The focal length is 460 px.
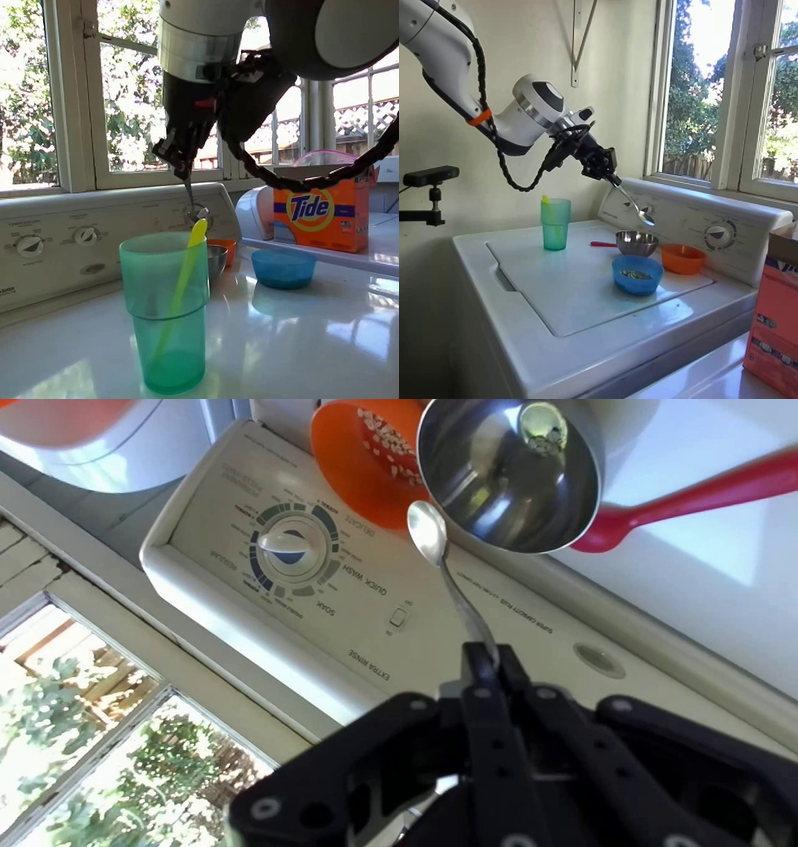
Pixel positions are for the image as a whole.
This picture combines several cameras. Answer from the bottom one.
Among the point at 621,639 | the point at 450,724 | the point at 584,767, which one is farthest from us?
the point at 621,639

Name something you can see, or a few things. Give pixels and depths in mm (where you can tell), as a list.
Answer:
- silver bowl (461, 437): 310 mm
- silver spoon (429, 532)

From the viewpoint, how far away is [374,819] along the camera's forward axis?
0.10 metres

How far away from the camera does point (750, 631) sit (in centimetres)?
33.3

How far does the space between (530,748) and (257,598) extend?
0.36 meters

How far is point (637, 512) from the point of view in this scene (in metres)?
0.31

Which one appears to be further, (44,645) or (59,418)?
(44,645)

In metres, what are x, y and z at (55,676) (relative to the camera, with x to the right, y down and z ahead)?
(-2.248, 0.336, 2.962)

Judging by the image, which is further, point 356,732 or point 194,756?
point 194,756

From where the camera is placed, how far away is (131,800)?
9.159 feet

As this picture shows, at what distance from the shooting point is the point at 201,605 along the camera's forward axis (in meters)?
0.43

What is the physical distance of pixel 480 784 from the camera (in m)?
0.08

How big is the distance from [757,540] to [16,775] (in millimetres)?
3589

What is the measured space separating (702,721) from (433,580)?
0.26 meters

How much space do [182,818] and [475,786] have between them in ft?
10.76

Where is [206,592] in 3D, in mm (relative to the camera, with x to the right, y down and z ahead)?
(-183, -30, 429)

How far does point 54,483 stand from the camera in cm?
75.7

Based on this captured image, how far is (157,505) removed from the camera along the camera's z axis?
0.77m
